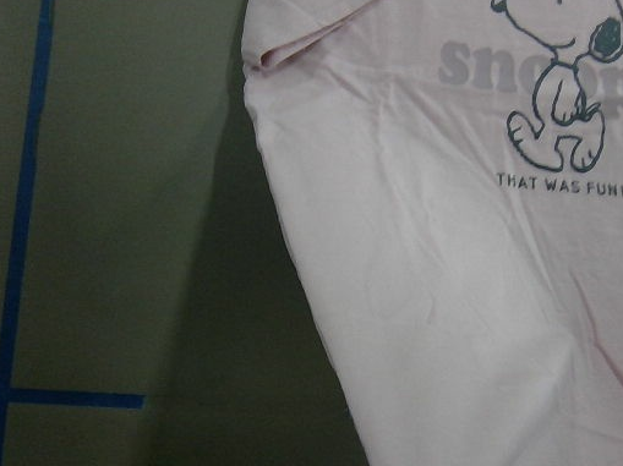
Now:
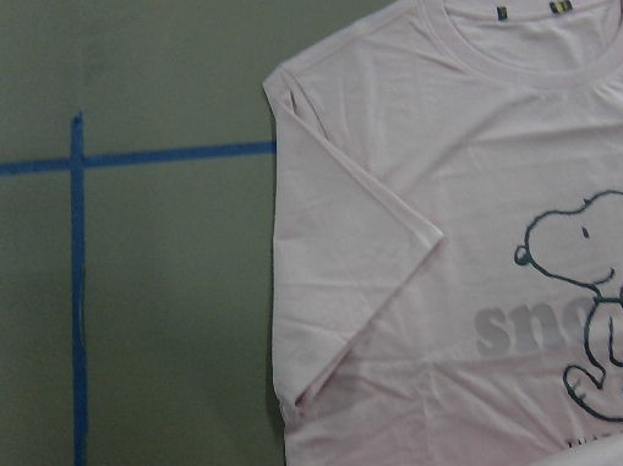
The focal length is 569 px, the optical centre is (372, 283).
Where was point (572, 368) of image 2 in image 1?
[516, 115]
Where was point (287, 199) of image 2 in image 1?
out of view
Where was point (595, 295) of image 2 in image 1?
[553, 57]
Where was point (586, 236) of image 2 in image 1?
[559, 2]
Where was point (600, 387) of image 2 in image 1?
[537, 137]
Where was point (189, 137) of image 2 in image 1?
out of view
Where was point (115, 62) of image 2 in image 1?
out of view
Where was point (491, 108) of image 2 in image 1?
out of view
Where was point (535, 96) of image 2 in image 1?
out of view
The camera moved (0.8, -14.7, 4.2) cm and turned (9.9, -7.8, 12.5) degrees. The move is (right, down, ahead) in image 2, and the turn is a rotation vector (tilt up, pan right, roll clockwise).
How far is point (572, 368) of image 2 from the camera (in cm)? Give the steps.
Same point in image 1: (516, 115)
Lens distortion: small
With the camera's turn undone = (516, 115) rotated by (-9.9, 7.8, -12.5) degrees = (564, 177)
Shift in y = 177 − 368 = -191 px
Pixels from centre = 177 − 283 = -106 px
Depth = (focal length × move down − pixels from centre × move ahead) / shift = (569 × (-14.7) − (-106) × 4.2) / (-191) = (-8364.3 − (-445.2)) / (-191) = -7919.1 / (-191) = 41.5 cm
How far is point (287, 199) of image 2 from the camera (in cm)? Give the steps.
Same point in image 1: out of view, so can't triangulate
Depth ≈ 43.4 cm
